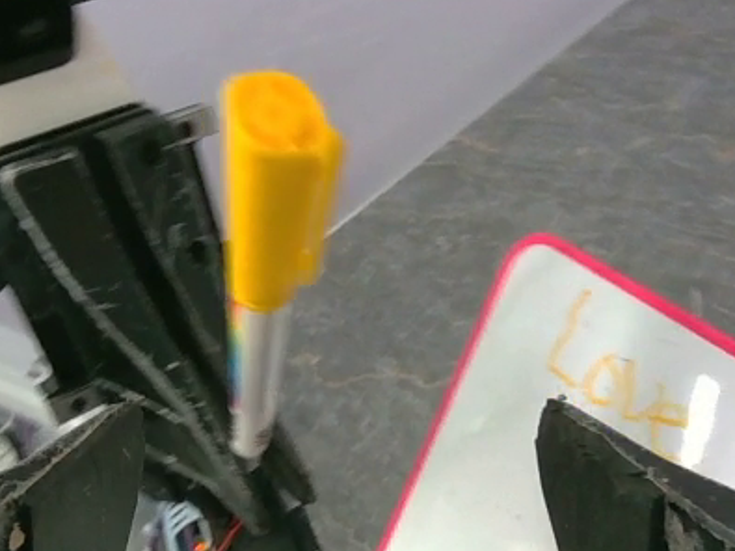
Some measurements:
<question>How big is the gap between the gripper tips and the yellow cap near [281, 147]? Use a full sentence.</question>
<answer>Measured at the fingertips, my distance to the yellow cap near [281, 147] is 7.5 centimeters.</answer>
